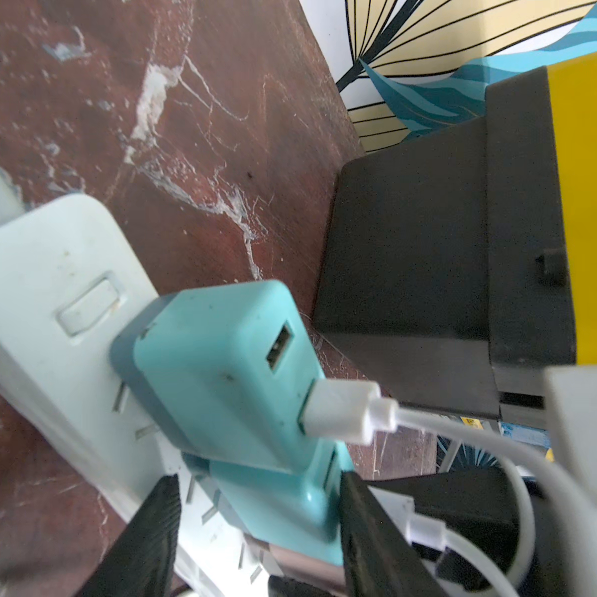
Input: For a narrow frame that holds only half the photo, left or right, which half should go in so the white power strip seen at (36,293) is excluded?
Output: right
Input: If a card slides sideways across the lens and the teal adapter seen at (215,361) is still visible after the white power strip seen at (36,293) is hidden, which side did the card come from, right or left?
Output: left
